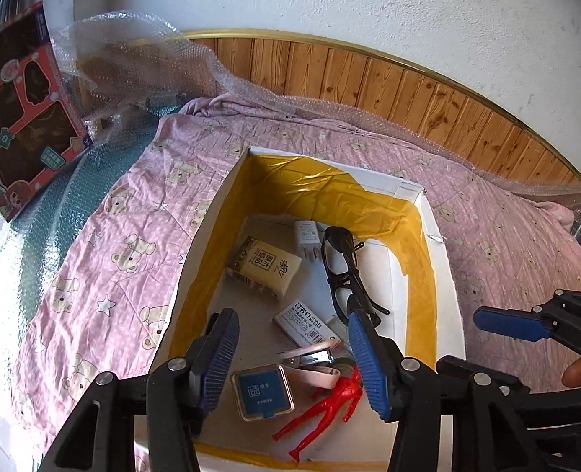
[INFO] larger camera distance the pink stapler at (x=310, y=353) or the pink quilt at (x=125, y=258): the pink quilt
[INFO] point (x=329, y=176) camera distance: 30.2 cm
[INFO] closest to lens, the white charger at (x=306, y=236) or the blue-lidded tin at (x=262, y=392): the blue-lidded tin
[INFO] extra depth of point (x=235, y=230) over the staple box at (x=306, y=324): 4.8 cm
